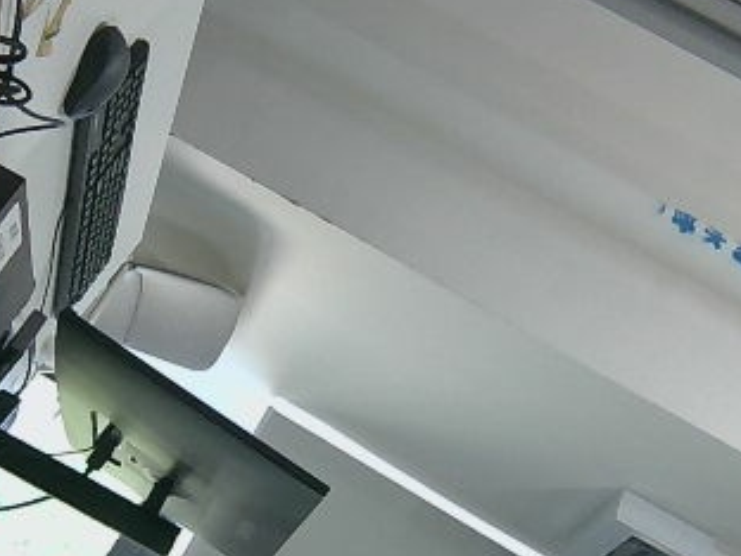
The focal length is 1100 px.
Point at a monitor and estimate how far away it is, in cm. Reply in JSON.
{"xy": [174, 450], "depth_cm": 118.3}
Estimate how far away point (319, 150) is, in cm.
252.5
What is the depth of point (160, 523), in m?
1.291
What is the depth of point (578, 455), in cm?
260.7
